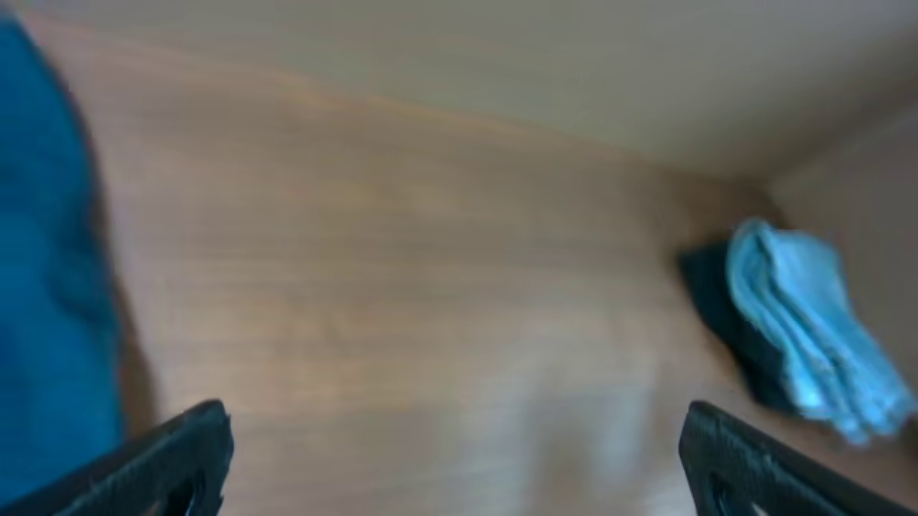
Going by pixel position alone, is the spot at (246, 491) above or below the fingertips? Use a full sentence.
In the 2D image, the spot at (246, 491) is below the fingertips.
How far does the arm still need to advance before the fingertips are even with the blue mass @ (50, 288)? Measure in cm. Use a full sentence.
The remaining forward travel before the fingers are even with the blue mass @ (50, 288) is 17 centimeters.
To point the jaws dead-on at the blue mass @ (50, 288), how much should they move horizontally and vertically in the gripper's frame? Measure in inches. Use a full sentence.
Aligning the claw with the blue mass @ (50, 288) in gripper coordinates takes 10 inches to the left and 3 inches down.
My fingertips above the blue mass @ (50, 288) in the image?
No.
